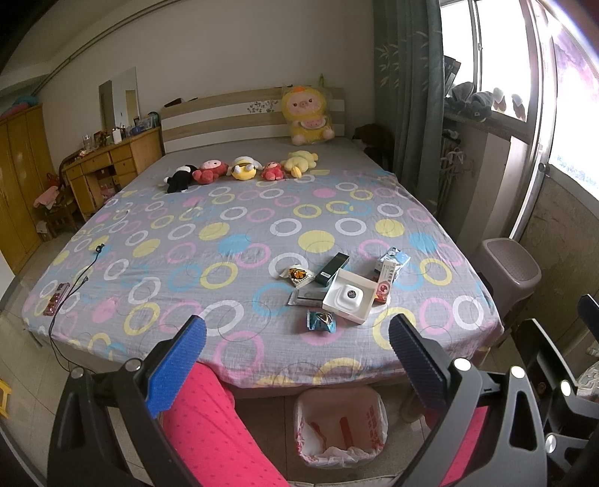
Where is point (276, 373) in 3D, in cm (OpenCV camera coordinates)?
(-3.7, 22.5, 38.2)

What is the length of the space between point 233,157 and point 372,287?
53.92 inches

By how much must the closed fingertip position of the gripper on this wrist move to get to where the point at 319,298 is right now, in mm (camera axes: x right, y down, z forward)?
(50, 66, 362)

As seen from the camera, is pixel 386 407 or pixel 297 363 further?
pixel 386 407

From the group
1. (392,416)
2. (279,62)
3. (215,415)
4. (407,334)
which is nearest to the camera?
(407,334)

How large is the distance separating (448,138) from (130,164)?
2363 millimetres

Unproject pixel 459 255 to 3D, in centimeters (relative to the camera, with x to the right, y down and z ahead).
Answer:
(50.9, 1.1, 59.2)

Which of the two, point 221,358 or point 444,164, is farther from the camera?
point 444,164

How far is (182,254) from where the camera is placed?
2.128 feet

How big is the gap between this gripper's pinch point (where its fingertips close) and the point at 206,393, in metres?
0.30

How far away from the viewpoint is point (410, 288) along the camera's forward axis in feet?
1.69

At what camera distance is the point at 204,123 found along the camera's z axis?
1.74m

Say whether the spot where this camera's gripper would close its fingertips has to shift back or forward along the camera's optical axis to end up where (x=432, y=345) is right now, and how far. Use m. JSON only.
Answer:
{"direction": "back", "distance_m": 0.053}

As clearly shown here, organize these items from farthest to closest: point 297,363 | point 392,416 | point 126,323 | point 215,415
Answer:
point 392,416 > point 126,323 > point 297,363 > point 215,415

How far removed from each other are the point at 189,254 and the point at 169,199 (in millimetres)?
534

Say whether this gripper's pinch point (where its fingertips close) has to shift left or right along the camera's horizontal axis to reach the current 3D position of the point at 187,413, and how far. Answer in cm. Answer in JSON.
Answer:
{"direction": "left", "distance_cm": 16.7}

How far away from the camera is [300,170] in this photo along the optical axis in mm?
1113

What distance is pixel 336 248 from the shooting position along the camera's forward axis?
649 millimetres

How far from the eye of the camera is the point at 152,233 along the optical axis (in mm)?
756

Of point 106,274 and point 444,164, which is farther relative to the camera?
point 444,164

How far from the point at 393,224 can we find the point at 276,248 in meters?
0.41

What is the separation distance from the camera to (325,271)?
21.93 inches

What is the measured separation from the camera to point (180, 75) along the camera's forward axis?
1466 mm

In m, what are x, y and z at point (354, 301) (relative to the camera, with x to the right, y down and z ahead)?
(0.118, 0.102, 0.455)

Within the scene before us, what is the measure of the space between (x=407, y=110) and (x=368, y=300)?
1240mm

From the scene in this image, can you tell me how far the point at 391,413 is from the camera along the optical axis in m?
0.61

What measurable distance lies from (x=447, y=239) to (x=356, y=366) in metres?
0.54
